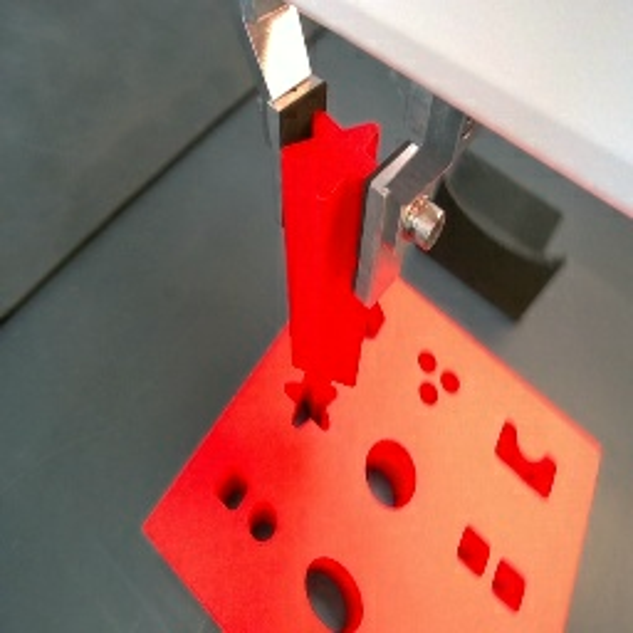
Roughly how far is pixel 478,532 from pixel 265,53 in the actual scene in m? approx 0.243 metres
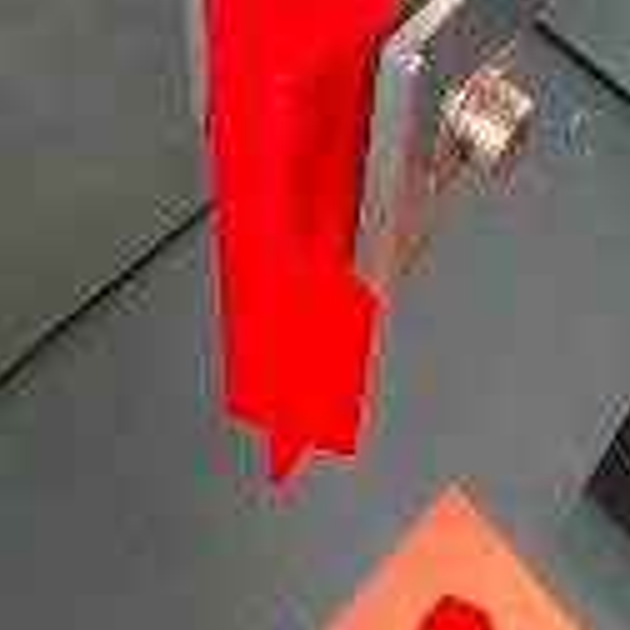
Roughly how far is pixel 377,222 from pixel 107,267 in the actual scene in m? approx 0.349 metres
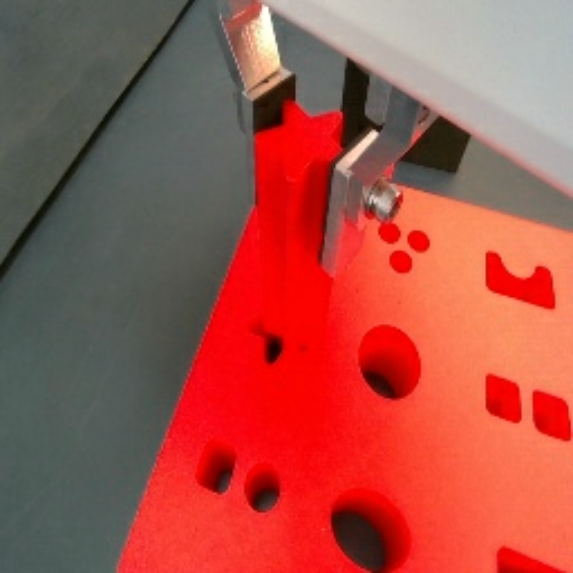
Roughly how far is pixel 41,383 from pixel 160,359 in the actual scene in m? approx 0.085 metres
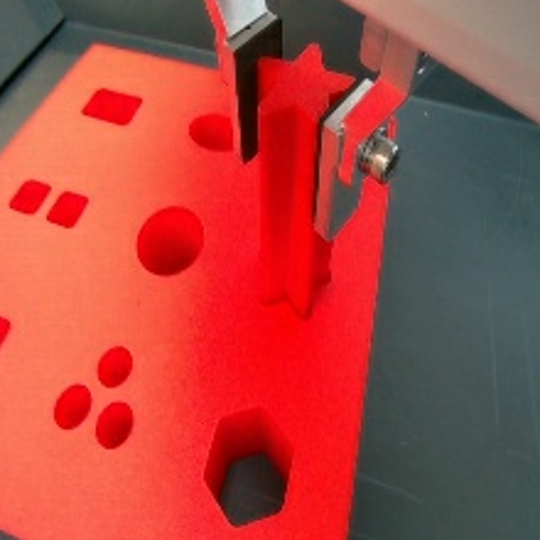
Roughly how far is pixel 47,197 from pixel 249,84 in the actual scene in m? approx 0.143 metres
